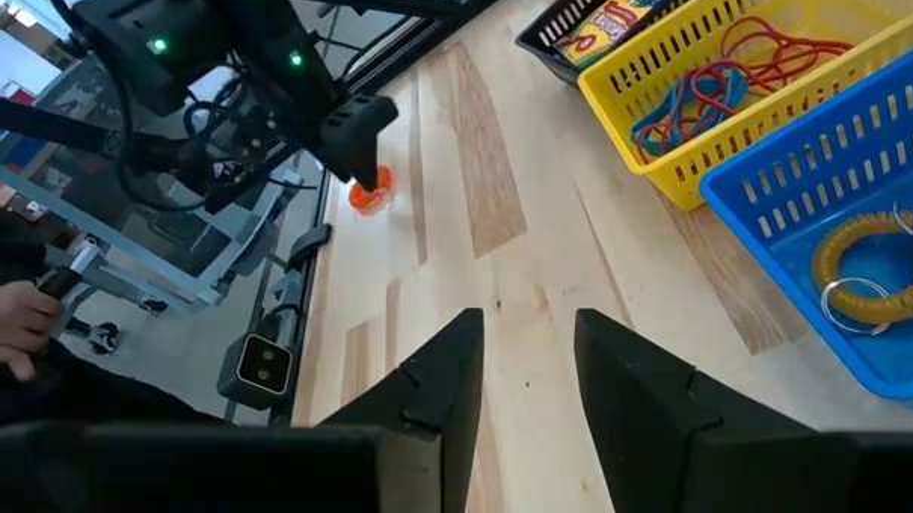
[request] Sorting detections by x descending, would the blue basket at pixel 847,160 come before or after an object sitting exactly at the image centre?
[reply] before
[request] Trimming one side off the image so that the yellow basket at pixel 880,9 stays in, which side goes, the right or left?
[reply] left
